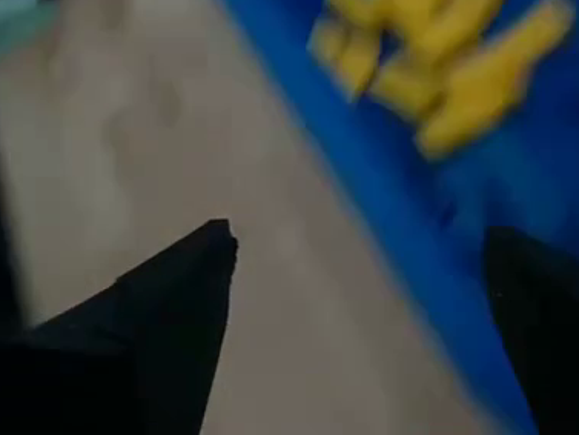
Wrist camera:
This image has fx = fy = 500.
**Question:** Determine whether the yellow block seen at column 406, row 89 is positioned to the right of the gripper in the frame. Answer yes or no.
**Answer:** Yes

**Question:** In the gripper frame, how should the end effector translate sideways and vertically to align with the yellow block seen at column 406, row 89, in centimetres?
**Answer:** The gripper should go 6.7 cm to the right and 3.5 cm down.

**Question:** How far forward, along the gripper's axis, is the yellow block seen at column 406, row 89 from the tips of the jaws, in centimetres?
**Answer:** I'd say 30.9 cm.

